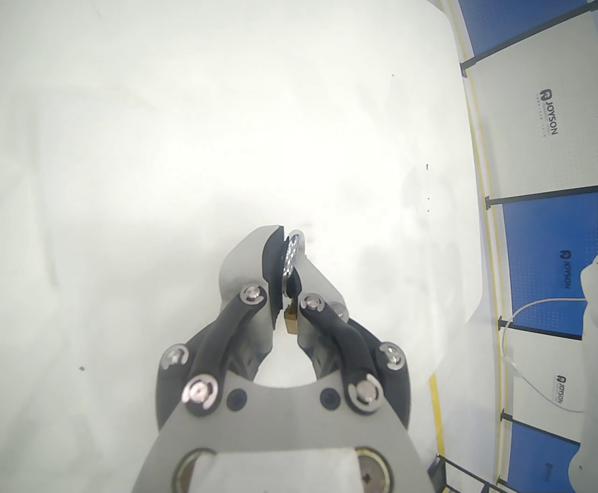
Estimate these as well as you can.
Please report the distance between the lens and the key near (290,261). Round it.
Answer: 11 cm
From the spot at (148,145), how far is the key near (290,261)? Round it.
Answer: 11 cm
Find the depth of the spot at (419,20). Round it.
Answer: 31 cm
